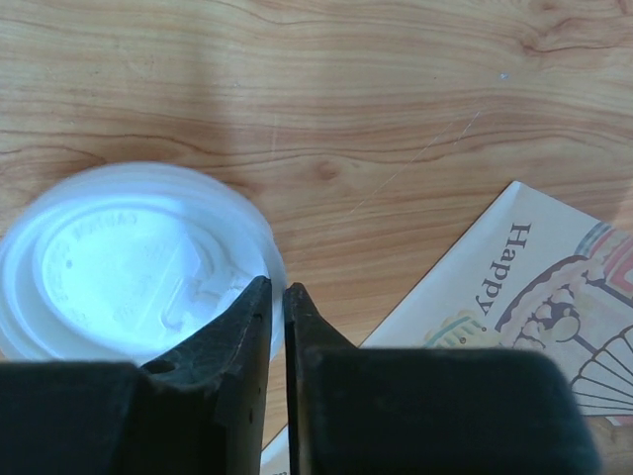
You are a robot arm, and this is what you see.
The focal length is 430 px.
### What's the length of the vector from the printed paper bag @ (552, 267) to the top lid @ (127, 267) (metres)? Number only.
0.167

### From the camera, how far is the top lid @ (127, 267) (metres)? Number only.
0.148

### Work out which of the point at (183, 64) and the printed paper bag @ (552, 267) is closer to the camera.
point at (183, 64)

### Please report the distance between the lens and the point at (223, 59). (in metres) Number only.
0.133

